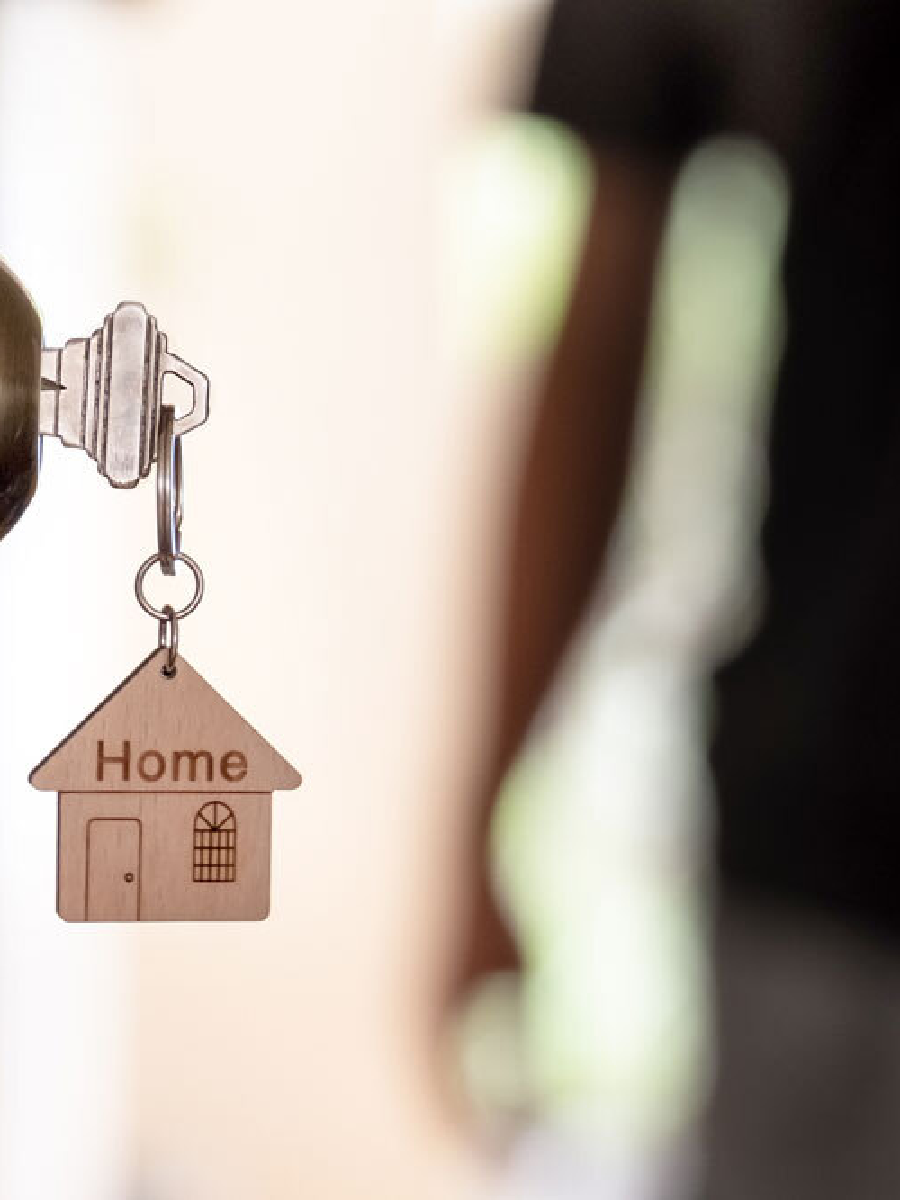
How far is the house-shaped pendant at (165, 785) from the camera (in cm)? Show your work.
Endpoints: (162, 649), (162, 922)
Actual size: about 4.3 cm
Size in the image = 922 - 649 = 273 px
Focal length: about 4360 px
Depth = focal length * actual size / size in the image = 4360 * 4.3 / 273 = 68.7 cm
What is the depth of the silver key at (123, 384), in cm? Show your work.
Endpoints: (42, 350), (152, 468)
Actual size: about 2.4 cm
Size in the image = sqrt((152 - 42)^2 + (468 - 350)^2) = 161 px
Depth = focal length * actual size / size in the image = 4360 * 2.4 / 161 = 65.0 cm
